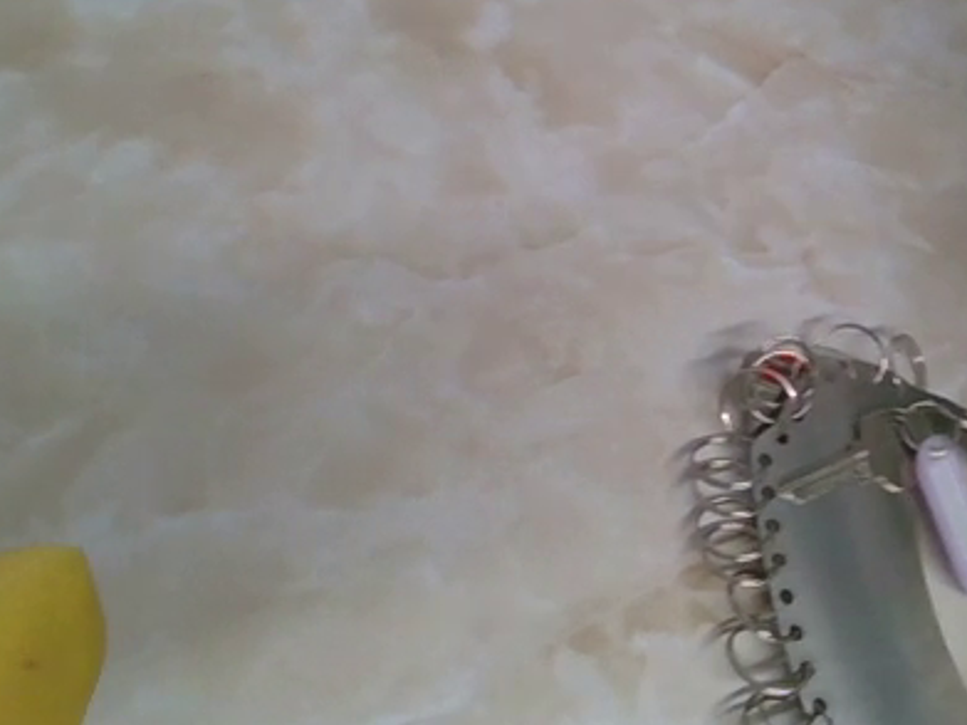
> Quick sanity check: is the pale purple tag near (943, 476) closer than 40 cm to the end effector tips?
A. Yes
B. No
A
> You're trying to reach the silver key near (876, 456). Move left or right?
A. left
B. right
B
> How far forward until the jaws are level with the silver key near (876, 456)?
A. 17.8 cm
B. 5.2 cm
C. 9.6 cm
A
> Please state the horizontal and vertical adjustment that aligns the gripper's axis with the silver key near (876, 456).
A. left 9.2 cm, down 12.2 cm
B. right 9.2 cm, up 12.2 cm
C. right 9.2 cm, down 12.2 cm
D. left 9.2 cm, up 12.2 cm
C
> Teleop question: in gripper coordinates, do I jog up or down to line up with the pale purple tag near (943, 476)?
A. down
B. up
A
